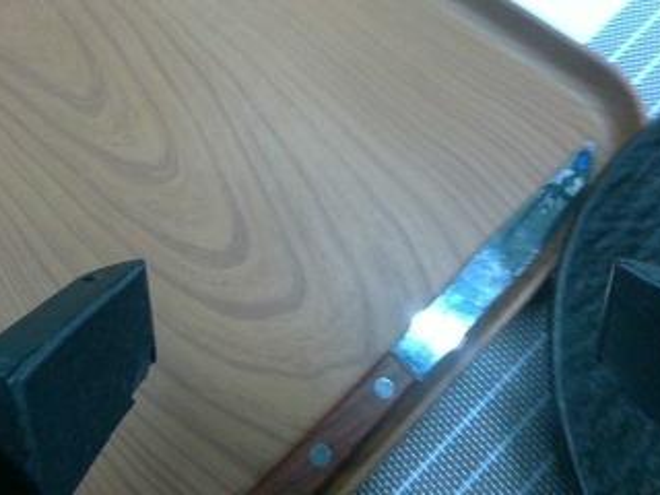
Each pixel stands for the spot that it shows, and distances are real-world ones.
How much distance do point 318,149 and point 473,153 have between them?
0.059m

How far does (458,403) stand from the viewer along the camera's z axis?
0.477 feet

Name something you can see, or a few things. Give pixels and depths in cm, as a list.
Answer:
- knife (471,283): 15.0 cm
- wooden tray (205,155): 17.6 cm

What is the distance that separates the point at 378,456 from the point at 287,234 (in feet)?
0.262

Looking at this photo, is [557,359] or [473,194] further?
[473,194]

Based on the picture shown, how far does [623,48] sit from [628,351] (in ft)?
0.507

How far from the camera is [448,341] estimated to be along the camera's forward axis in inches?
5.64

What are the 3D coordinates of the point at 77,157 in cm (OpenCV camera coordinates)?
(-10.2, -3.6, 18.0)

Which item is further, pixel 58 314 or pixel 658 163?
pixel 658 163

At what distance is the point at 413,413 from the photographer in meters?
0.141

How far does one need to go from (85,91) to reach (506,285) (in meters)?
0.185

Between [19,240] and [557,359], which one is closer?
[557,359]

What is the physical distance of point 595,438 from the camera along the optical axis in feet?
0.395

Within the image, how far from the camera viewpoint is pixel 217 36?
0.193m

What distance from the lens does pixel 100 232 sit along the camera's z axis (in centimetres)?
16.9

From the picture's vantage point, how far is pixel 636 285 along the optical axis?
0.081 meters

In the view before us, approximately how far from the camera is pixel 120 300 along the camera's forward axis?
3.10 inches

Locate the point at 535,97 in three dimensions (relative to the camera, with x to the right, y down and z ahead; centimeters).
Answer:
(8.0, -5.8, 17.4)
